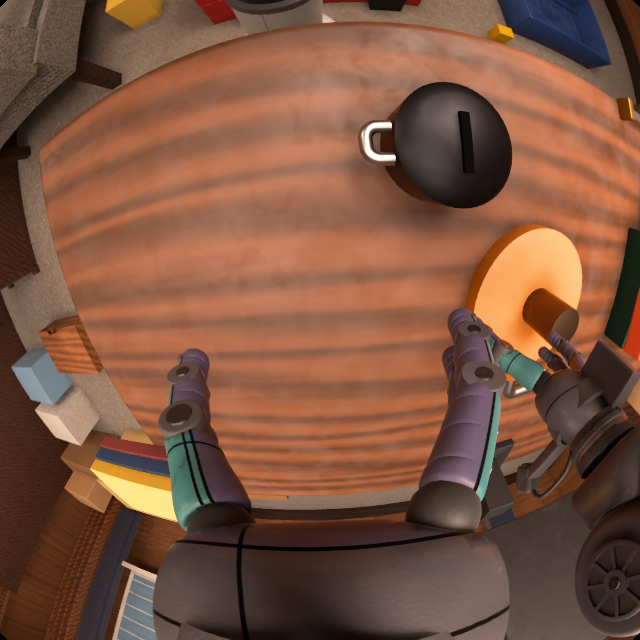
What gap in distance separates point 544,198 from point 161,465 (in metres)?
0.642

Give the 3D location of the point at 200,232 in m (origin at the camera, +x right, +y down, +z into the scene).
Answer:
(-0.110, -0.080, 0.222)

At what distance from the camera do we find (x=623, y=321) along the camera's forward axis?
218 mm

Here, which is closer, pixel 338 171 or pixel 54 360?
pixel 338 171

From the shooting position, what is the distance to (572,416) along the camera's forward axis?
8.3 centimetres

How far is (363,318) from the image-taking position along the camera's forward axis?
26.1 centimetres

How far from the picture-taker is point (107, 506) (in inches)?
53.04

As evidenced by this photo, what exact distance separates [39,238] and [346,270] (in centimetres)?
179.3

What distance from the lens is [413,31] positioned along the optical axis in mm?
127

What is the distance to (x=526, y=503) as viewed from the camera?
1607mm

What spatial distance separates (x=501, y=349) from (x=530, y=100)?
258 mm

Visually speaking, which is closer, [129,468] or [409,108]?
[409,108]

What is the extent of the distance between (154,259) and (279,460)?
334mm

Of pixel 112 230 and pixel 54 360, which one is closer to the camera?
pixel 112 230

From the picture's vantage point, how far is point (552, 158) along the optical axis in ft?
0.556

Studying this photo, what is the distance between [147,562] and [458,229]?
3.248m

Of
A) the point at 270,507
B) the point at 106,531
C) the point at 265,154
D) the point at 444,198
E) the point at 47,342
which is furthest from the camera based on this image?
the point at 270,507

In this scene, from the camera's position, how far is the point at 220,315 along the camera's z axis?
0.262 metres

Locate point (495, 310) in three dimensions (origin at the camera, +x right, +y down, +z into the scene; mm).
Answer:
(174, -9, 229)

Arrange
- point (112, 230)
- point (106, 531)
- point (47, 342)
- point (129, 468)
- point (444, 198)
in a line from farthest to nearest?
point (106, 531) > point (47, 342) > point (129, 468) > point (112, 230) > point (444, 198)

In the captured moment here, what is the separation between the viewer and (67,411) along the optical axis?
1.212 metres

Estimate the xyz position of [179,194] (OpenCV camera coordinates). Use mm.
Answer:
(-128, -114, 205)

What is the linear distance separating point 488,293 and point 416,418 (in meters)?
0.194
